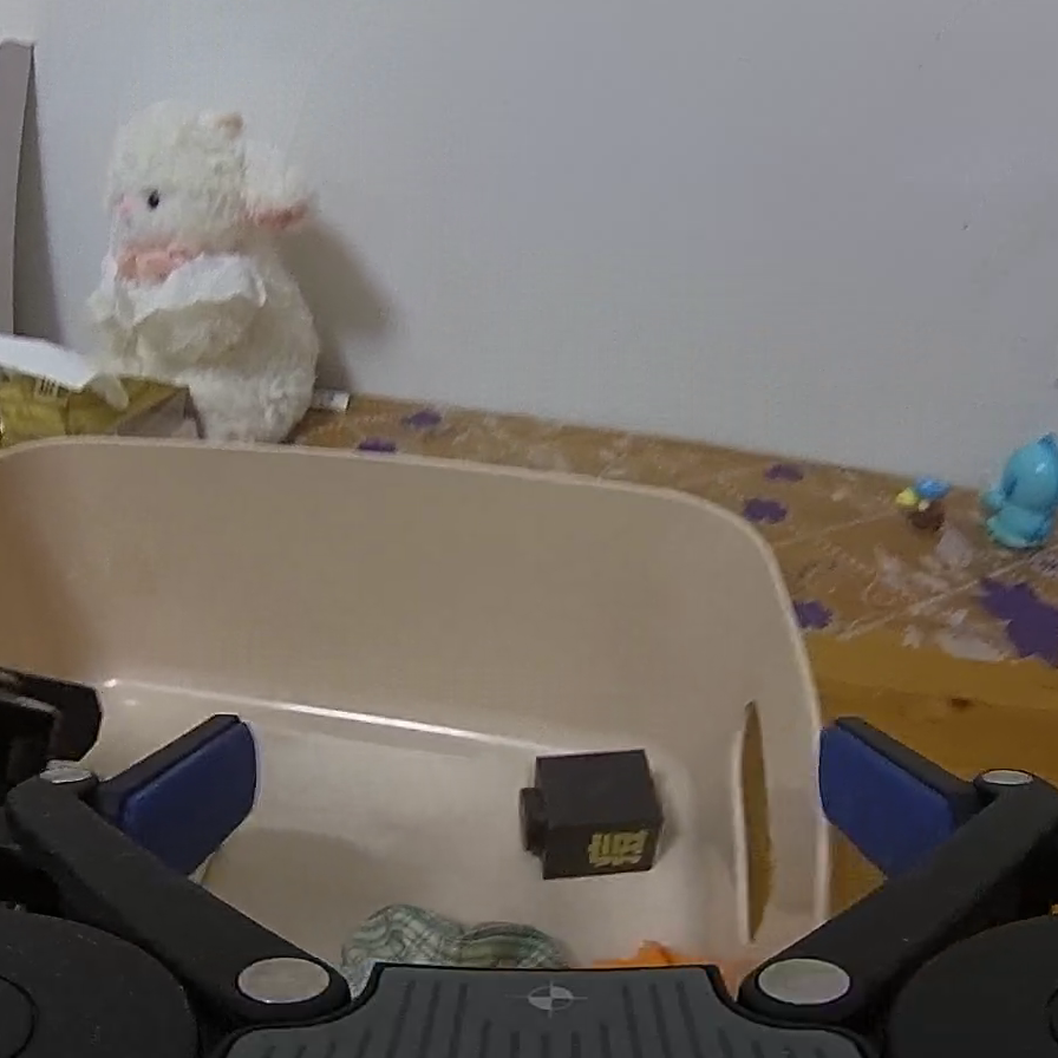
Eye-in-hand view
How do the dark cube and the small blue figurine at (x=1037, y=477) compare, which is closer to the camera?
The dark cube.
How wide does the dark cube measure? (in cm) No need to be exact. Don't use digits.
Five centimetres.
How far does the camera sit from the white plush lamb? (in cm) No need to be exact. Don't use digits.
Forty-eight centimetres.
